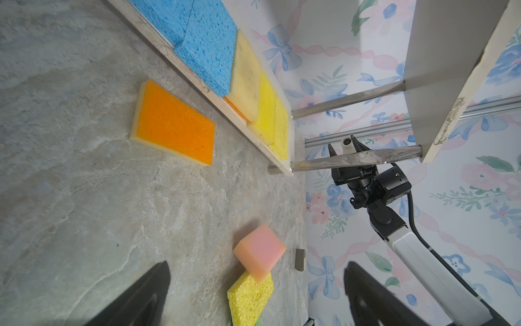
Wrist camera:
Q1. If this photo were mirrored horizontally, which would appear on the right, the orange sponge near (171, 127) or the yellow sponge near (263, 127)?
A: the orange sponge B: the yellow sponge
A1. A

Q2. In the camera image, which way does the gripper travel when it goes straight from the orange sponge near (171, 127) over to the yellow sponge near (263, 127): left or right?
A: left B: right
A2. B

